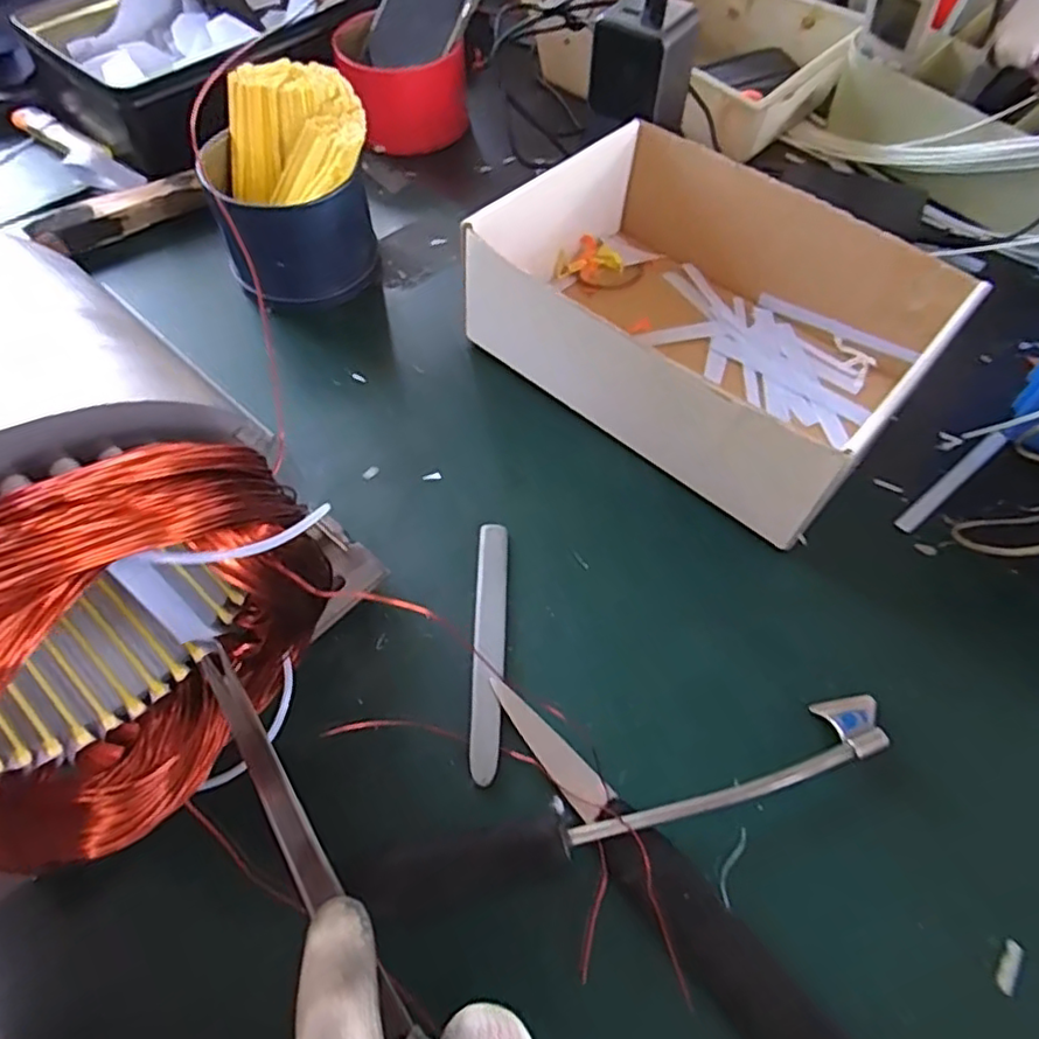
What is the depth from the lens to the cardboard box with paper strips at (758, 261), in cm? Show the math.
Edge pixels: (471, 213), (853, 471)
Physical span across the line of sight ≈ 27.4 cm
Apparent span = sqrt((853 - 471)^2 + (471 - 213)^2) = 461 px
Focal length ≈ 690 px
Depth = focal length * physical span / apparent span = 690 * 27.4 / 461 = 41.0 cm
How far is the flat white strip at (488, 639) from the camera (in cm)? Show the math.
Edge pixels: (494, 523), (483, 787)
Physical span across the line of sight ≈ 12.9 cm
Apparent span = sqrt((494 - 483)^2 + (787 - 523)^2) = 264 px
Depth = focal length * physical span / apparent span = 690 * 12.9 / 264 = 33.7 cm
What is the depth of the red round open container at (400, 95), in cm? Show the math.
Edge pixels: (372, 13), (372, 150)
Physical span across the line of sight ≈ 11.1 cm
Apparent span = 150 - 13 = 137 px
Depth = focal length * physical span / apparent span = 690 * 11.1 / 137 = 55.9 cm
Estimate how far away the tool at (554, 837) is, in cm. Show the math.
Edge pixels: (362, 901), (877, 719)
Physical span across the line of sight ≈ 23.1 cm
Apparent span = sqrt((877 - 362)^2 + (901 - 719)^2) = 546 px
Depth = focal length * physical span / apparent span = 690 * 23.1 / 546 = 29.2 cm
